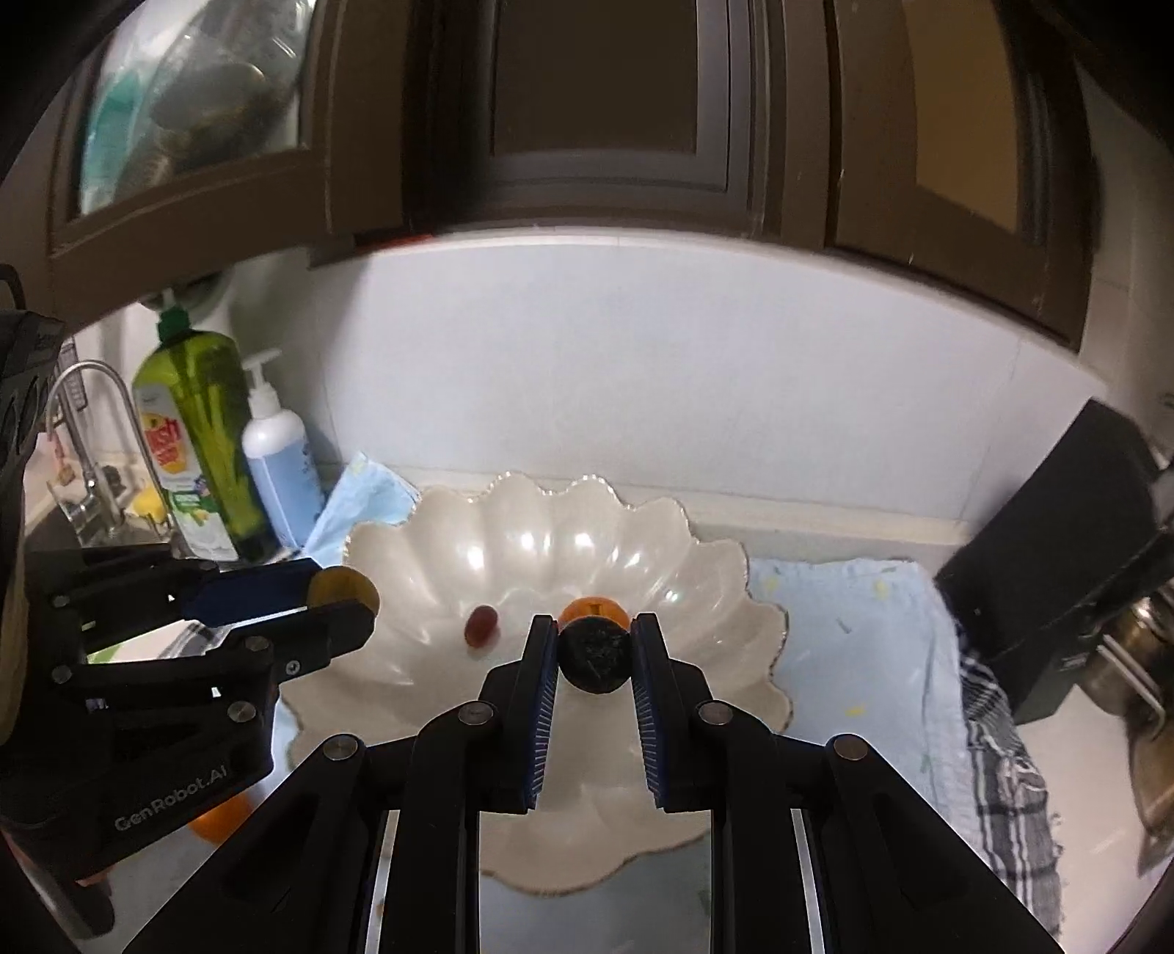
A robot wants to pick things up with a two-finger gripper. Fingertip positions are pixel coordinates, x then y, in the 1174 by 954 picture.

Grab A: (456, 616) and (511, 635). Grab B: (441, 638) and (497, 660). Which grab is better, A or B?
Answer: A

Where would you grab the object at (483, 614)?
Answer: [[459, 614], [507, 638]]

